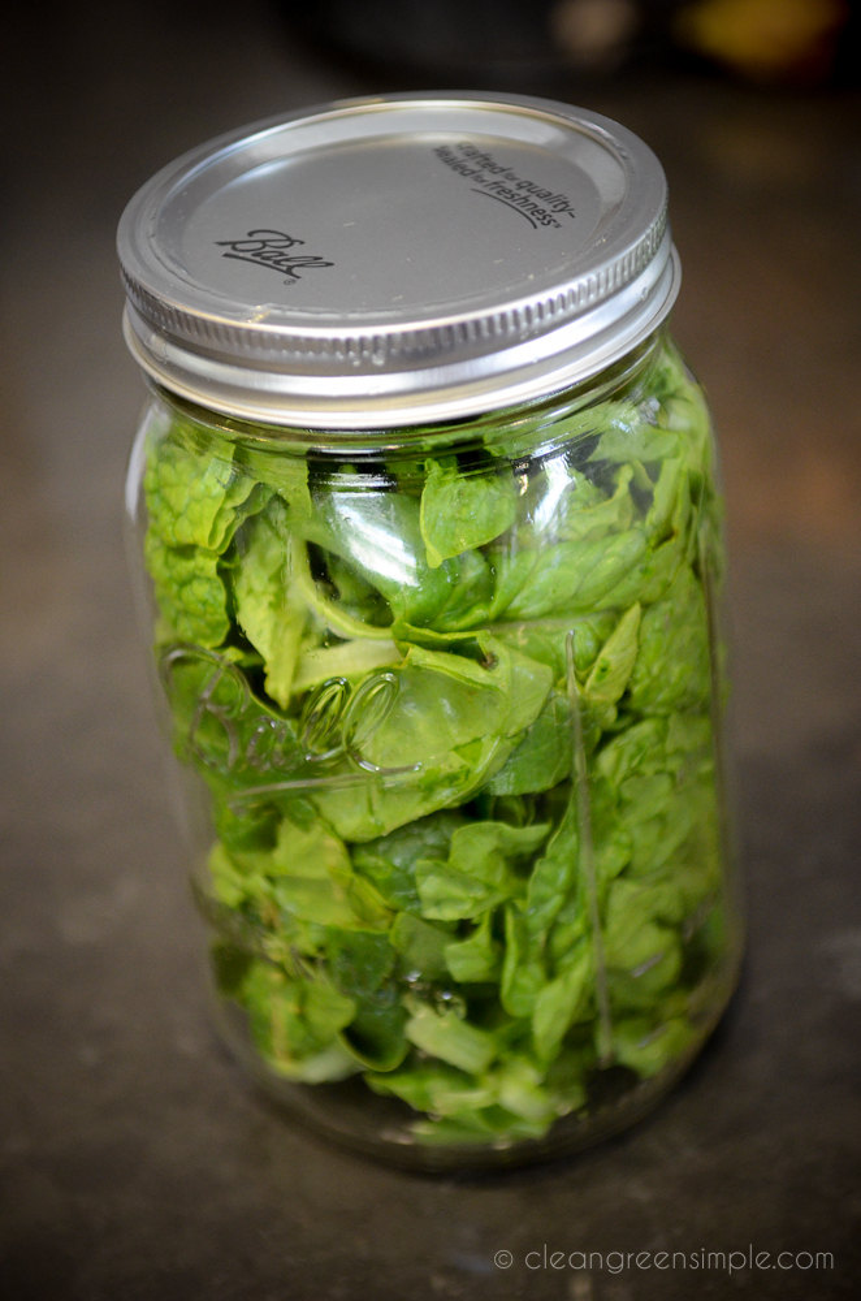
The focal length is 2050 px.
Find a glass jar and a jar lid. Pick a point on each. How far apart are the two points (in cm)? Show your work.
Glass jar: pixel (440, 618), depth ≈ 34.3 cm
Jar lid: pixel (396, 262), depth ≈ 34.0 cm
Difference across the image ≈ 5.9 cm
Depth difference = 34.3 − 34.0 = 0.3 cm
Straight-line distance = √(difference across the image² + depth difference²) = √(5.9² + 0.3²) = 5.9 cm
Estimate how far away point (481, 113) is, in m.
0.384
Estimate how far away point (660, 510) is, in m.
0.355
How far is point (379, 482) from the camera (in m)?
0.342
